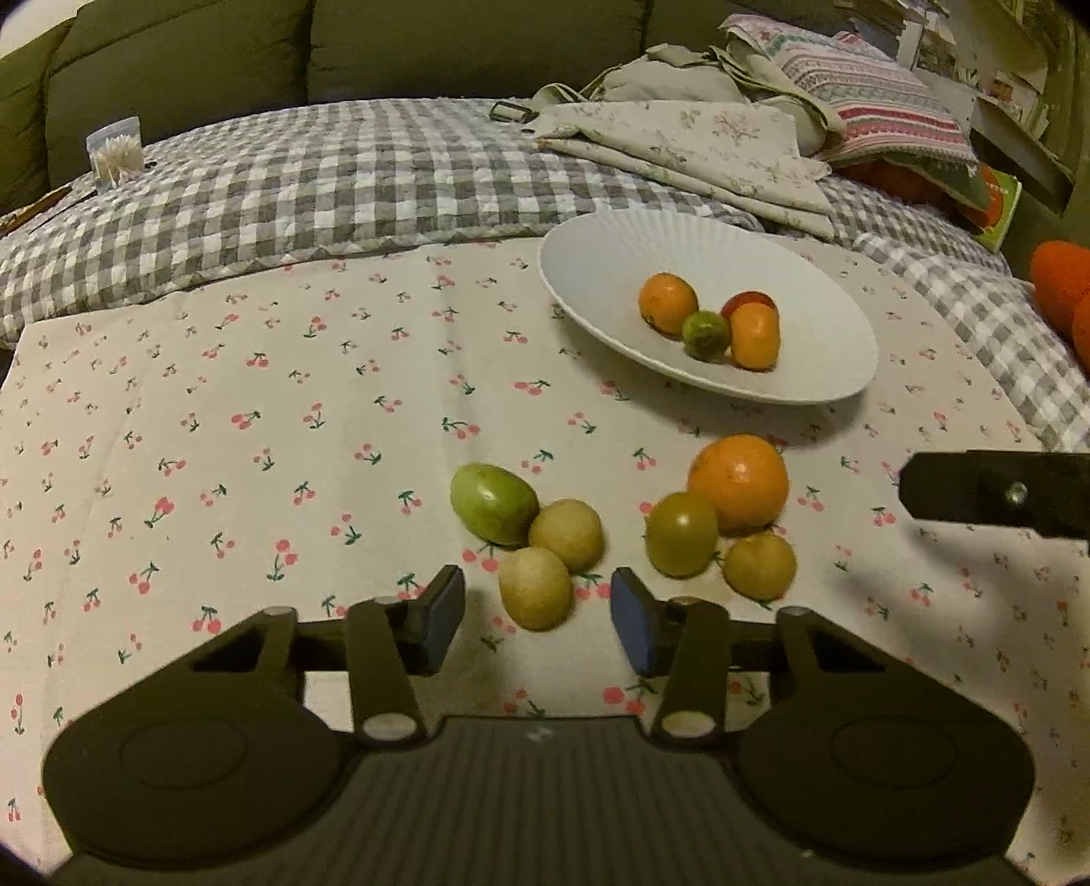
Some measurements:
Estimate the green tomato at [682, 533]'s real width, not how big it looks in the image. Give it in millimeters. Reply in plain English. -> The green tomato at [682, 533] has a width of 28 mm.
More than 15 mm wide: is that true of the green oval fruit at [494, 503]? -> yes
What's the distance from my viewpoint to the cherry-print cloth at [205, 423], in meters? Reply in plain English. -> From the viewpoint of this photo, the cherry-print cloth at [205, 423] is 0.228 m away.
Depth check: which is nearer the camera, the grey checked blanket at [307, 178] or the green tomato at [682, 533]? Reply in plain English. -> Depth-wise, of the grey checked blanket at [307, 178] and the green tomato at [682, 533], the nearer is the green tomato.
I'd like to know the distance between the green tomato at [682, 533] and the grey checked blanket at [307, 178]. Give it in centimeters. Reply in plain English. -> The 3D distance between the green tomato at [682, 533] and the grey checked blanket at [307, 178] comes to 37.5 cm.
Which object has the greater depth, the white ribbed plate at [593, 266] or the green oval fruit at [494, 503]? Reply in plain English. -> Between the white ribbed plate at [593, 266] and the green oval fruit at [494, 503], the object deeper in the scene is the white ribbed plate.
